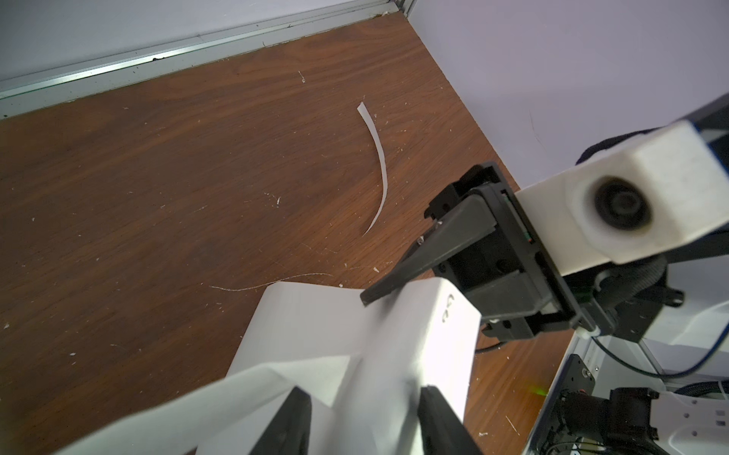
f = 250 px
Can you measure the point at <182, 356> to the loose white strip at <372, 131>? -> The estimated distance from the loose white strip at <372, 131> to the point at <182, 356> is 39.0 centimeters.
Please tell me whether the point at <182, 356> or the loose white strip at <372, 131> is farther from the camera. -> Depth comparison of the point at <182, 356> and the loose white strip at <372, 131>: the farther is the loose white strip at <372, 131>.
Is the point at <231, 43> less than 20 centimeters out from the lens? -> no
